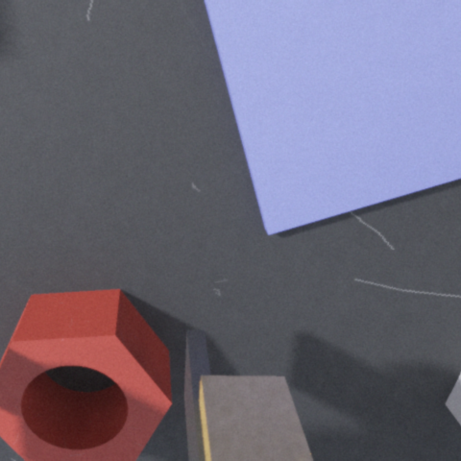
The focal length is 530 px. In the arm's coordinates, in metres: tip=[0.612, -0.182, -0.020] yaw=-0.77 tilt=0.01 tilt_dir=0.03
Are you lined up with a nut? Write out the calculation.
Nut: at (72, 414)
Going straight down, the gripper lands at: (65, 347)
Error right in the image ≈ -0.002 m
Error up in the image ≈ -0.030 m
Image right, in the arm's axes = (cos(yaw), sin(yaw)) = (cos(-0.77), sin(-0.77)) = (0.718, -0.696)
Image up, in the arm's axes = (-sin(yaw), cos(yaw)) = (0.696, 0.718)
Move = error right × image right + error up × image up = -0.002 × (0.718, -0.696) + (-0.030) × (0.696, 0.718) = (-0.022, -0.020) m
Goal = tip + move = (0.612, -0.182) + (-0.022, -0.020) = (0.590, -0.202) m
Distance to move = √((-0.022)² + (-0.020)²) = 0.030 m
Lined up (within 0.02 m)? 0.030 ≥ 0.02, so no
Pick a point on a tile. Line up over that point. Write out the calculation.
Tile: at (359, 98)
Going straight down, the gripper lands at: (65, 347)
Error right in the image ≈ 0.062 m
Error up in the image ≈ 0.050 m
Image right, in the arm's axes = (cos(yaw), sin(yaw)) = (cos(-0.77), sin(-0.77)) = (0.718, -0.696)
Image up, in the arm's axes = (-sin(yaw), cos(yaw)) = (0.696, 0.718)
Move = error right × image right + error up × image up = 0.062 × (0.718, -0.696) + 0.050 × (0.696, 0.718) = (0.079, -0.007) m
Goal = tip + move = (0.612, -0.182) + (0.079, -0.007) = (0.691, -0.189) m
Distance to move = √(0.079² + (-0.007)²) = 0.079 m
Already lined up (within 0.02 m)? 0.079 ≥ 0.02, so no
